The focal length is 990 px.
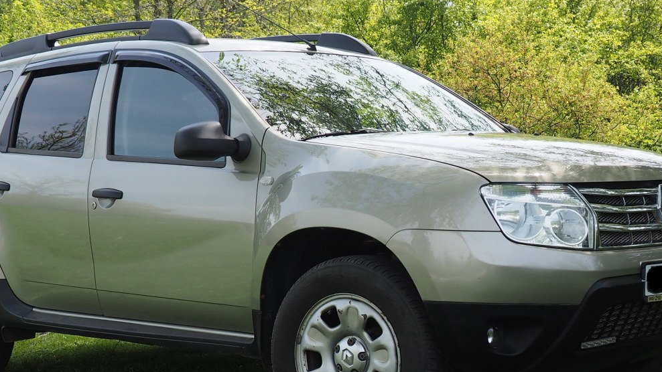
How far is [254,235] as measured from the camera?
14.6 feet

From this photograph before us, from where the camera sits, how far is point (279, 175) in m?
4.42

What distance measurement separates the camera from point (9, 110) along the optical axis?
585 cm

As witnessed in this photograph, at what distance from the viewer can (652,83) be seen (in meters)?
22.3

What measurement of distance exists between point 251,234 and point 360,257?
56 centimetres

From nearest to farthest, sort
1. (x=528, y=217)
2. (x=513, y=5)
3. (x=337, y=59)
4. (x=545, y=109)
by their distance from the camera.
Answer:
(x=528, y=217) → (x=337, y=59) → (x=545, y=109) → (x=513, y=5)

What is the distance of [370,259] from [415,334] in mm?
394

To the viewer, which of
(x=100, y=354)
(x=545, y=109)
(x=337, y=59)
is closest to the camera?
(x=337, y=59)

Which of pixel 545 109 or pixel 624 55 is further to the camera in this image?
pixel 624 55

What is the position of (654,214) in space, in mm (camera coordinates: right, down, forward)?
(1376, 120, 4122)

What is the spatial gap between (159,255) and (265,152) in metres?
0.79

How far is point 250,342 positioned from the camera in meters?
4.55

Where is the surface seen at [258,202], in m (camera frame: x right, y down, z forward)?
(-0.32, 0.07, 4.45)

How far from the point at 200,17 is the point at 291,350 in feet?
44.0

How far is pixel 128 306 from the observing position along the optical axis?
16.6 ft

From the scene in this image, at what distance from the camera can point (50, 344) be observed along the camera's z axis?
768 centimetres

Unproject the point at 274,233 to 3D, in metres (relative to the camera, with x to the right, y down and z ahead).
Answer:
(-0.25, 0.21, 4.36)

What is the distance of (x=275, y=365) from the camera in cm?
436

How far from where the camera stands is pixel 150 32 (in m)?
5.38

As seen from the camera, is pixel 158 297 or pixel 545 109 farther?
pixel 545 109

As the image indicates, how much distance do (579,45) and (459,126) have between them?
18632 mm

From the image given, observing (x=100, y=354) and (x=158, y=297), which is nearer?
(x=158, y=297)

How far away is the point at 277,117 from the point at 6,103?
2057 millimetres
